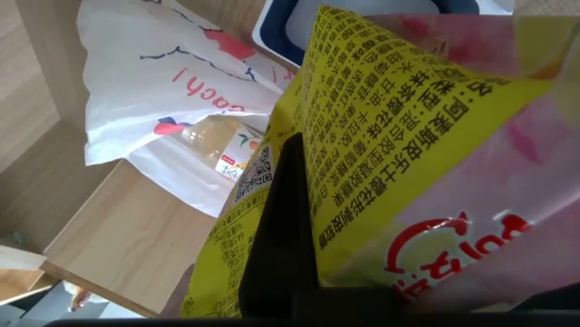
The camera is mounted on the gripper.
I want to know how far the surface at (275, 242) is from the camera. Answer in inches. Return JSON.
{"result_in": 3.0}

I want to know how far the surface at (34, 140) is from the camera. Answer in inches. Return JSON.
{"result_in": 22.3}

I want to know how far the surface at (130, 206) is from the camera. Answer in inches. Return JSON.
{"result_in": 25.5}

I want to know how far the surface at (402, 143) is from the camera. Answer in inches. Return JSON.
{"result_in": 2.5}

I want to know how far the surface at (139, 224) is from the camera. Answer in inches. Return JSON.
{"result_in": 25.5}

I want to know how far the surface at (217, 144) is from the camera. Answer in inches. Return JSON.
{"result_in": 13.6}

The surface at (131, 174) is how far from the camera in inches? Return JSON.
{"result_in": 26.0}

dist the surface at (34, 140) to the surface at (402, 143) in inches? Return JSON.
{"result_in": 28.6}

